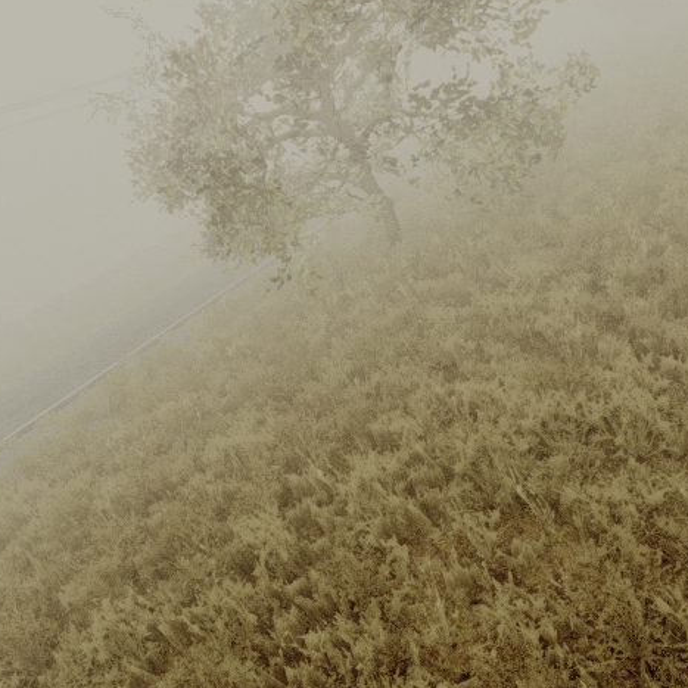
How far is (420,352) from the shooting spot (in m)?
7.20

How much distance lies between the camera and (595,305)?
229 inches

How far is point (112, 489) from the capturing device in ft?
20.3

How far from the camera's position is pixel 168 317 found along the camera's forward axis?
1523 centimetres

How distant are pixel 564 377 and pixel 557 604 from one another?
6.80ft

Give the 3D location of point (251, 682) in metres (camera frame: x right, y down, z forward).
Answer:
(-0.66, 2.37, 3.30)

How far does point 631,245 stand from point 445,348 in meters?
3.11

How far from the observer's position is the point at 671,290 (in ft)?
17.2

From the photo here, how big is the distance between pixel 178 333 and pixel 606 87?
16881mm

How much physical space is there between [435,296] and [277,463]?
3770 millimetres

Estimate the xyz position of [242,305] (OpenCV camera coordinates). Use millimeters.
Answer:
(-2876, -1081, 12977)

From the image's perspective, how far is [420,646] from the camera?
3507mm

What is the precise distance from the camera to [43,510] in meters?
6.37

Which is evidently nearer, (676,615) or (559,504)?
(676,615)

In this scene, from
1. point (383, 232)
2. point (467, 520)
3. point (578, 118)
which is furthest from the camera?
point (578, 118)

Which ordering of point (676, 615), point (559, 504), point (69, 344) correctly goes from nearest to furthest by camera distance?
point (676, 615), point (559, 504), point (69, 344)

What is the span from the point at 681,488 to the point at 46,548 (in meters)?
7.00

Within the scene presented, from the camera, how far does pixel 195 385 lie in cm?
875

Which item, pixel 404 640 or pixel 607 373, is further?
pixel 607 373

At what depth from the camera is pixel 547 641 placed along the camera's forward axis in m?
3.12

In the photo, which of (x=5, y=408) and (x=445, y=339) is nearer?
(x=445, y=339)

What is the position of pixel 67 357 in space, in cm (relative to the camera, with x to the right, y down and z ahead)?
(-1012, 47, 1644)

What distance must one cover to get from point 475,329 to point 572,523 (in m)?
3.34
